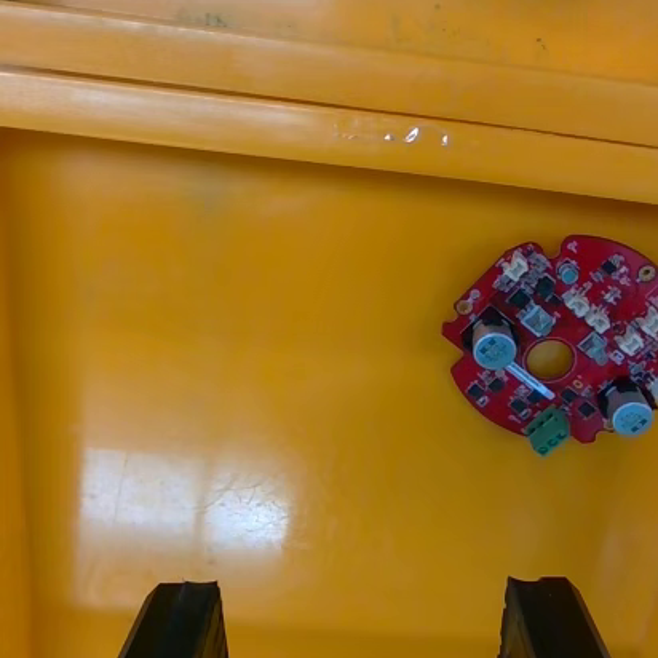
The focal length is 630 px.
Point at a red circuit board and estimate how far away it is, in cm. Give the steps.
Location: (622, 289)
Opposite edges: (485, 416), (648, 260)
Span in pixels = sqrt((648 - 485)^2 + (416 - 260)^2) = 226 px
Real span ≈ 9.0 cm
Depth = focal length * real span / span in pixels = 630 * 9.0 / 226 = 25.1 cm
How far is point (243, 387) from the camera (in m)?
0.261
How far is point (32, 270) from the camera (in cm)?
24.3
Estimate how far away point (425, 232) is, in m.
0.242
